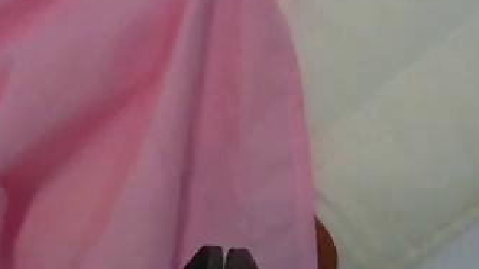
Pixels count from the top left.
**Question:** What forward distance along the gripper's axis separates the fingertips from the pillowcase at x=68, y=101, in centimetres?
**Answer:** Roughly 13.1cm ahead of the tips.

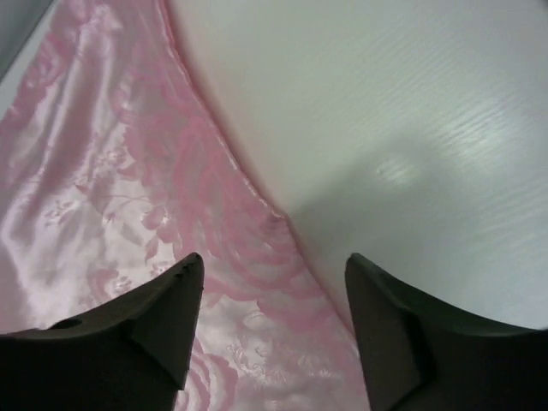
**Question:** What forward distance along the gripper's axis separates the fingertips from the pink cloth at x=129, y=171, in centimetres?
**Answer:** Roughly 14.3cm ahead of the tips.

